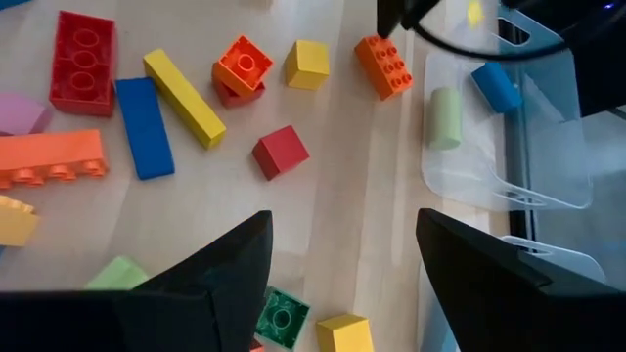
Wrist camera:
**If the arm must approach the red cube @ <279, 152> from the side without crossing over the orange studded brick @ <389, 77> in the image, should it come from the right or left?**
Left.

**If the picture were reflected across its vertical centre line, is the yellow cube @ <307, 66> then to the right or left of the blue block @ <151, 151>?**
Left.

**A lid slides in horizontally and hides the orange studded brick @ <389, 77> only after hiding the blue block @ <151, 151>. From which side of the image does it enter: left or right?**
Left.

